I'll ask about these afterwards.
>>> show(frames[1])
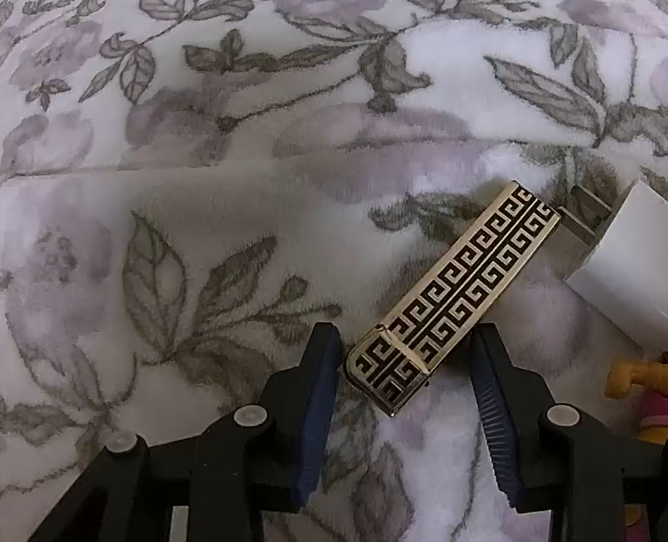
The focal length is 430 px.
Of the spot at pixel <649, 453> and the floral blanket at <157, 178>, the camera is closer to the spot at pixel <649, 453>.
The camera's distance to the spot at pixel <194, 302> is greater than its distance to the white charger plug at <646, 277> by 0.036 m.
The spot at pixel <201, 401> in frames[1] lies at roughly 0.126 m from the camera.
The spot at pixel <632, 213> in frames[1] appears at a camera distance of 0.108 m.
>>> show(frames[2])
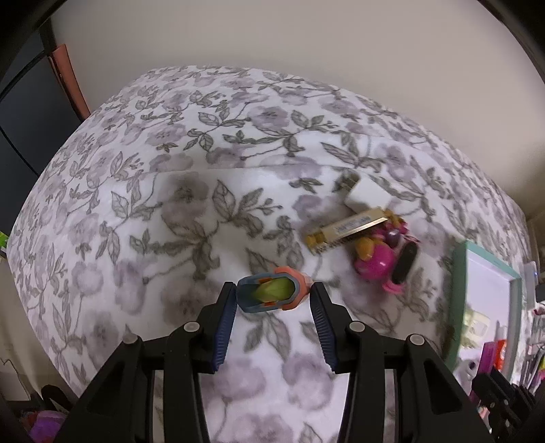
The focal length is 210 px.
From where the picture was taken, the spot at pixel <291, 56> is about 0.337 m away.
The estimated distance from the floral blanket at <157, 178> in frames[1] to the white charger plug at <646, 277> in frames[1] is 0.163 m.
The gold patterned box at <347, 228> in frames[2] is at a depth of 0.185 m.
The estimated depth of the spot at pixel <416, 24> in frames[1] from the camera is 0.171 m.
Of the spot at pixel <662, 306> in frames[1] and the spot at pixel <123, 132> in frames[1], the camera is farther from the spot at pixel <123, 132> in frames[1].
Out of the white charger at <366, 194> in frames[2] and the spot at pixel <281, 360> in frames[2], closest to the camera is the spot at pixel <281, 360> in frames[2].
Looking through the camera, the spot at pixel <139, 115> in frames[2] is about 0.308 m away.
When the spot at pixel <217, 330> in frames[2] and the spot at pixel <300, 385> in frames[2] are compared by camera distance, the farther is the spot at pixel <300, 385> in frames[2].
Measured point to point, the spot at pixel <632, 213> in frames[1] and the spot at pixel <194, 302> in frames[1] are 0.141 m apart.
